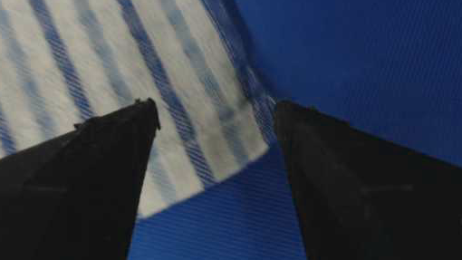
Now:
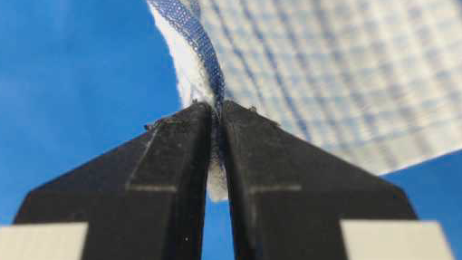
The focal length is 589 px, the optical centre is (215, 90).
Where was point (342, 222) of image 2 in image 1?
on the gripper
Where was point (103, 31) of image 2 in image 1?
out of view
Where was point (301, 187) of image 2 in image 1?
on the gripper
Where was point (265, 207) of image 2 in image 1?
on the gripper
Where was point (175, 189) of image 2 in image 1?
on the gripper
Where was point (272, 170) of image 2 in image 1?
on the gripper
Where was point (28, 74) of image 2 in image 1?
out of view
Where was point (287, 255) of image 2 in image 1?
on the gripper
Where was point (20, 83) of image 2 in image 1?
out of view
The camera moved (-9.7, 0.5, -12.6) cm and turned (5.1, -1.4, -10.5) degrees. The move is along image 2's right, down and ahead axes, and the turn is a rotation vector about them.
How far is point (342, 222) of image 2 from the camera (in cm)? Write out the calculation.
Same point in image 1: it moves with the camera, so can't triangulate
Depth: about 7.9 cm
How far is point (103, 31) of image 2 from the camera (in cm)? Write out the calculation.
Same point in image 1: out of view, so can't triangulate
Depth: about 33.4 cm
